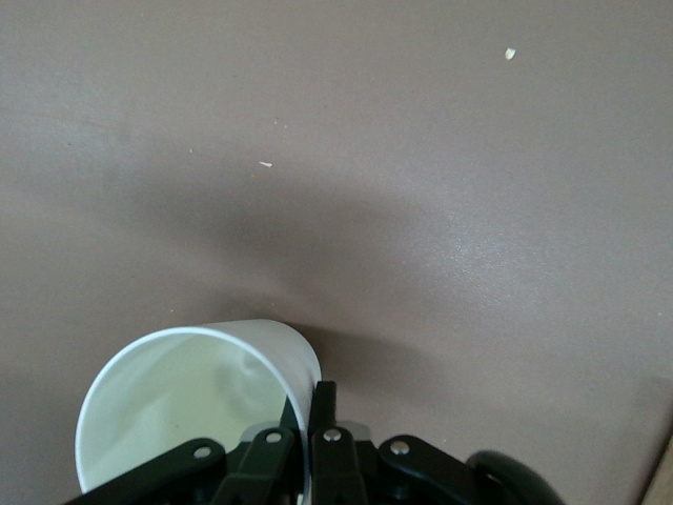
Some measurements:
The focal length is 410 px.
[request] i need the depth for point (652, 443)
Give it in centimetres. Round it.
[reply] About 19 centimetres
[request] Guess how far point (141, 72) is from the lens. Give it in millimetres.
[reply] About 201 millimetres
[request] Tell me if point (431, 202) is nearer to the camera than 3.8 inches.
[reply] Nope
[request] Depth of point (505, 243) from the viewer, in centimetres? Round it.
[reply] About 19 centimetres
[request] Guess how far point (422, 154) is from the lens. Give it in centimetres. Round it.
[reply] About 19 centimetres
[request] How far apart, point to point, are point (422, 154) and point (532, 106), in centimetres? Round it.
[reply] About 6 centimetres
